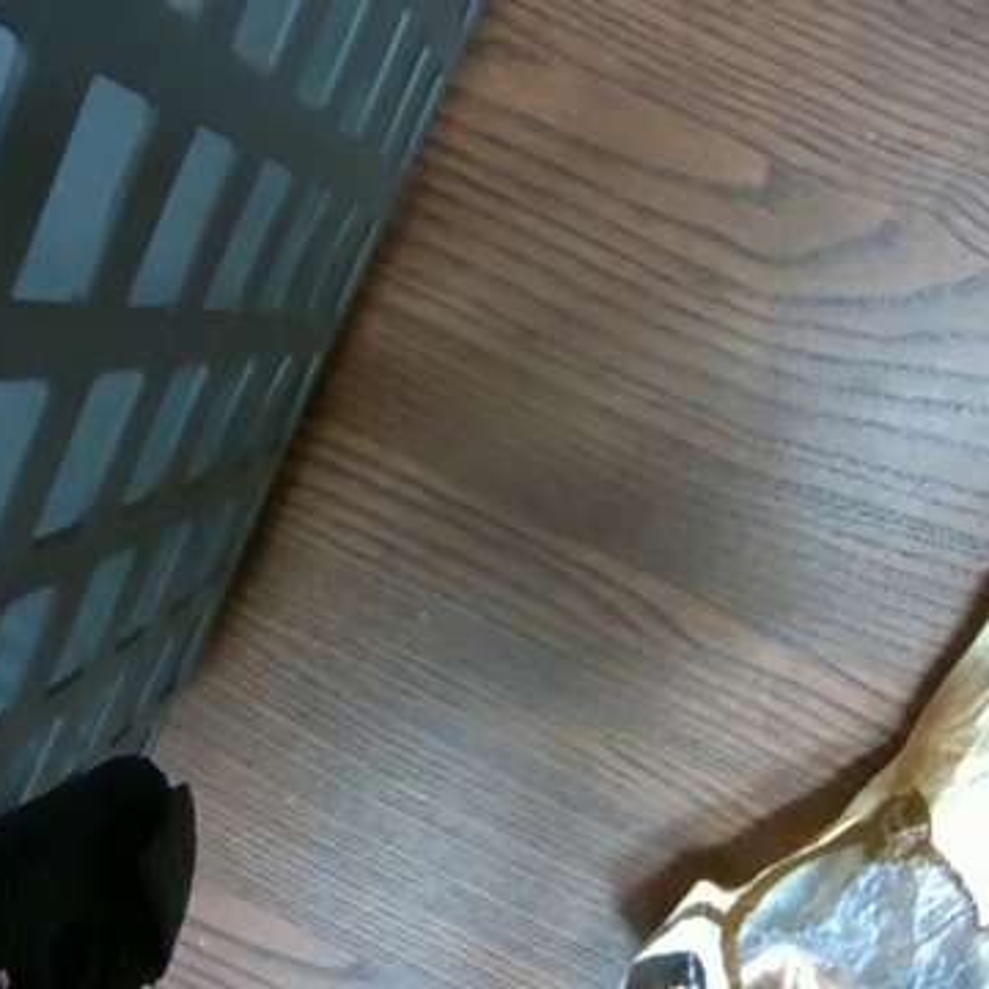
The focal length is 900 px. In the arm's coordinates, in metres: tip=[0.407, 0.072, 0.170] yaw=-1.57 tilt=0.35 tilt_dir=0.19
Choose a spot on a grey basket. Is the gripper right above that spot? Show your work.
Grey basket: at (59, 190)
Going straight down, the gripper lands at: (640, 541)
Error right in the image ≈ -0.058 m
Error up in the image ≈ 0.066 m
Image right, in the arm's axes = (cos(yaw), sin(yaw)) = (cos(-1.57), sin(-1.57)) = (0.001, -1.000)
Image up, in the arm's axes = (-sin(yaw), cos(yaw)) = (1.000, 0.001)
Move = error right * image right + error up * image up = -0.058 * (0.001, -1.000) + 0.066 * (1.000, 0.001) = (0.066, 0.058) m
Target = tip + move = (0.407, 0.072) + (0.066, 0.058) = (0.473, 0.130) m
Distance to move = sqrt(0.066^2 + 0.058^2) = 0.088 m
Lined up (within 0.02 m)? 0.088 >= 0.02, so no
